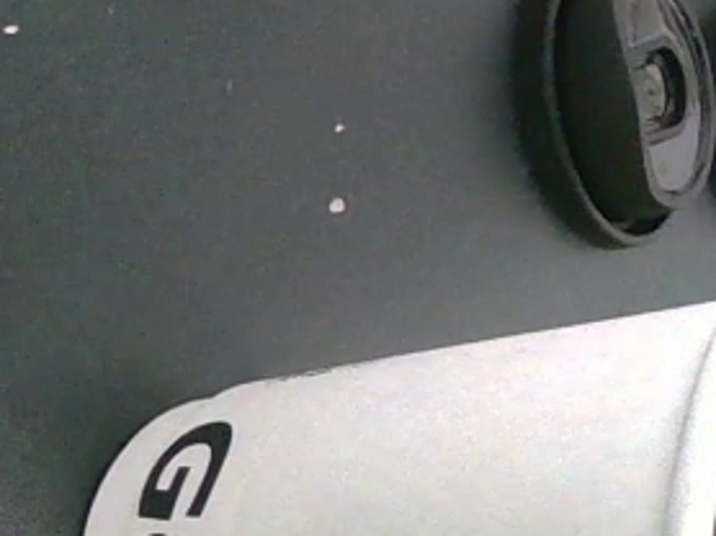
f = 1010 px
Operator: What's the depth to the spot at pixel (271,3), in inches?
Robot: 8.4 in
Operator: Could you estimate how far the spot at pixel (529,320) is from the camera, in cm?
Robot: 27.4 cm
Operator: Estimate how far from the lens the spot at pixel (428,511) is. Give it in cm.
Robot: 11.3 cm
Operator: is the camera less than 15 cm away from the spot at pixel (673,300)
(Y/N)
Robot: N
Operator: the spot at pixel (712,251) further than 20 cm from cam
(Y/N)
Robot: Y
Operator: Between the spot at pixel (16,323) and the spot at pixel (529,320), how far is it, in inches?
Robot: 6.0 in
